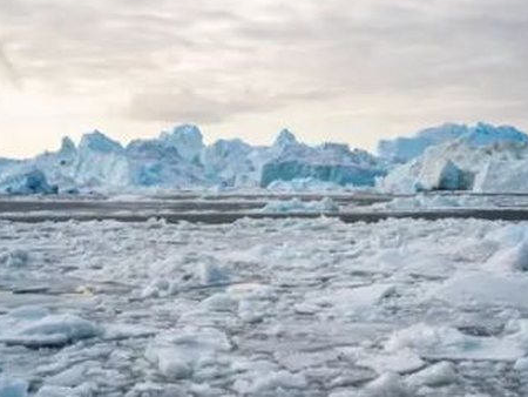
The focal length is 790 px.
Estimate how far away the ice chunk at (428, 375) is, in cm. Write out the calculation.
Endpoints: (408, 384), (456, 368)
True span ≈ 31.1 cm
Span in the image = √((456 - 408)² + (384 - 368)²) = 51 px
Distance from the camera = focal length × true span / span in the image = 790 × 31.1 / 51 = 481.7 cm
